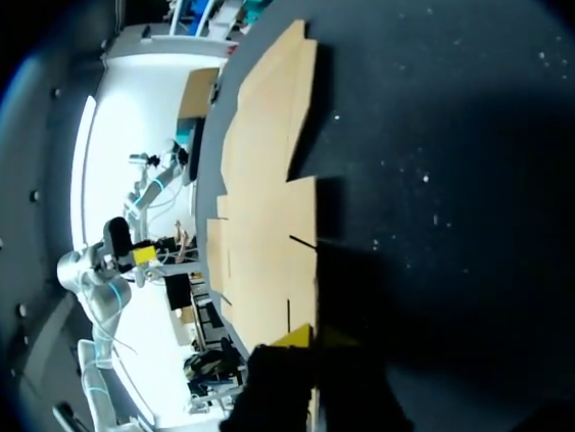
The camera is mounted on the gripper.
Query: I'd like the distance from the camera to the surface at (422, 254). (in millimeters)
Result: 73 millimeters
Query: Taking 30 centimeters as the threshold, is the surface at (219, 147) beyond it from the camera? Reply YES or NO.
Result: YES
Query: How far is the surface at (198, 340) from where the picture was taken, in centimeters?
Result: 249.3 centimeters
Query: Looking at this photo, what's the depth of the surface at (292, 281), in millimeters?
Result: 143 millimeters
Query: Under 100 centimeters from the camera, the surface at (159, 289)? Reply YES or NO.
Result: NO
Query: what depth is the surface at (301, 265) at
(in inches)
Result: 5.3 inches
